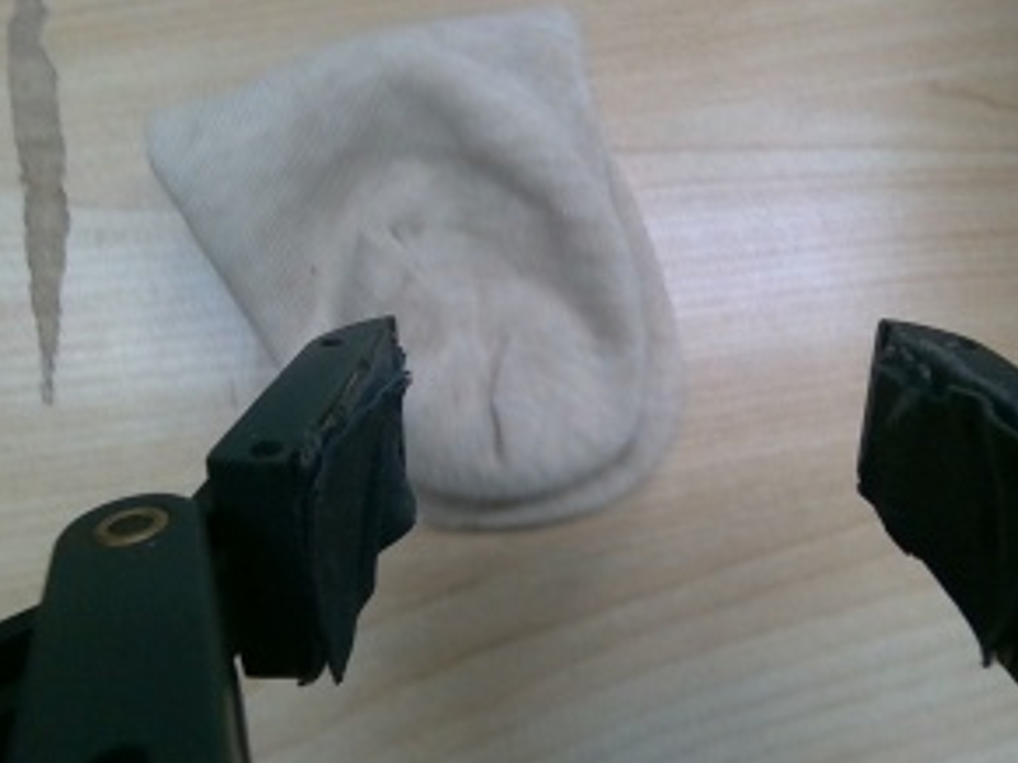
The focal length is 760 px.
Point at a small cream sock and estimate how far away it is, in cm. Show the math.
Position in the image: (467, 292)
Edges: (346, 44), (512, 527)
Apparent size = √((512 − 346)² + (527 − 44)²) = 511 px
Actual size ≈ 10.4 cm
Distance = focal length × actual size ÷ apparent size = 760 × 10.4 ÷ 511 = 15.5 cm
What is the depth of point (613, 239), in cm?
17.0
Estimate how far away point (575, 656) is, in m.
0.157
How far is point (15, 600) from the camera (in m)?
0.143
